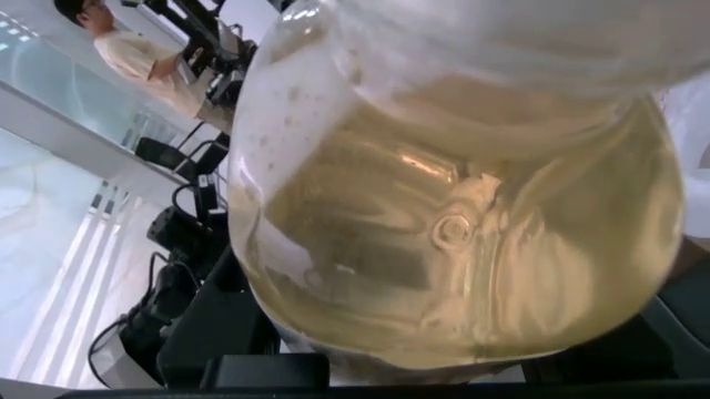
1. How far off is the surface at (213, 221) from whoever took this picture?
The surface at (213, 221) sits about 0.538 m away.
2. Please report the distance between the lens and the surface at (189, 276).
It's 0.516 m away.
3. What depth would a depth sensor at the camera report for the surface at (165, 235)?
The depth is 0.498 m.
